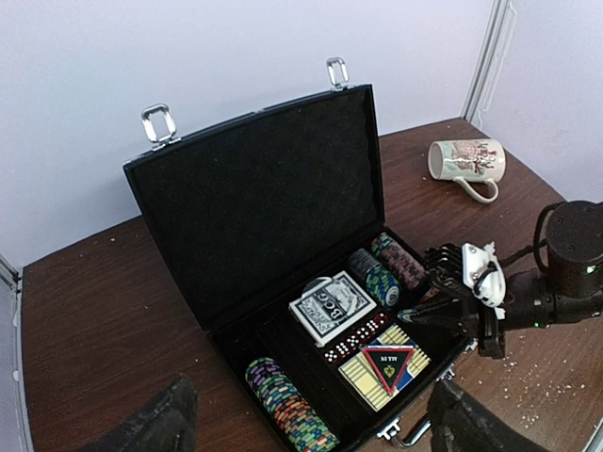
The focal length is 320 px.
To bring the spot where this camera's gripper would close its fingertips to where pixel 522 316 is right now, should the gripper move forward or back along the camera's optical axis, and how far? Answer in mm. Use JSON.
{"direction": "forward", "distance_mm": 148}

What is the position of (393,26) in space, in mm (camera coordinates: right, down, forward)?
(162, -403, 509)

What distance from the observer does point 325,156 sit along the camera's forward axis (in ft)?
1.216

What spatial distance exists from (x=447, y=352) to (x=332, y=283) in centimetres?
16.9

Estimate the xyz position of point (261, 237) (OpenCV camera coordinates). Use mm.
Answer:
(-55, 3, 358)

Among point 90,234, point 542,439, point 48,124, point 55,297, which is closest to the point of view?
point 542,439

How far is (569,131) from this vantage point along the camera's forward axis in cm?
56.6

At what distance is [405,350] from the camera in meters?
0.340

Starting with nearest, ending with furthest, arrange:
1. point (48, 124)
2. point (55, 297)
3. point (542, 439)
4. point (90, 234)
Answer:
point (542, 439) < point (48, 124) < point (55, 297) < point (90, 234)

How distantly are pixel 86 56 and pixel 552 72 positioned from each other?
928mm

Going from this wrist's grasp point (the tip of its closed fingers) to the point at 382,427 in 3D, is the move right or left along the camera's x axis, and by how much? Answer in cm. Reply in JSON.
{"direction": "right", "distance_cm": 7.4}

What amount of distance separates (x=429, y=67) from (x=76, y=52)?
2.256ft

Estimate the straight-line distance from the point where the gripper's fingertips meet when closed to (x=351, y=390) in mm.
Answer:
256

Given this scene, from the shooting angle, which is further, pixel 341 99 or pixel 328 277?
pixel 328 277

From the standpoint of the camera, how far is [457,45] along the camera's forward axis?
0.618 meters

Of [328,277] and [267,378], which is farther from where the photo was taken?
[328,277]

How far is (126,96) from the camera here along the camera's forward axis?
37.3 centimetres

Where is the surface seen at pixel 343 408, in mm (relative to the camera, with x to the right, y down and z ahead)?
(37, 188, 309)

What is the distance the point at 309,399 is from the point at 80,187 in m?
0.458

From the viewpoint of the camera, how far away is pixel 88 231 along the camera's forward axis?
46.6cm

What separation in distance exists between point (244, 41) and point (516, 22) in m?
0.684

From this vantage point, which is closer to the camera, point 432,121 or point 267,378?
point 267,378

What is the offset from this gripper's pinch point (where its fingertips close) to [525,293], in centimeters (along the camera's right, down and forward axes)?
(19.7, 0.0, 14.9)

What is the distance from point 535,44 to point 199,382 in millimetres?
966

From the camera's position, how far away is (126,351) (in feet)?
1.141

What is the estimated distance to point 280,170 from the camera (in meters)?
0.341

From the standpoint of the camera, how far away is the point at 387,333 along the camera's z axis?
0.356m
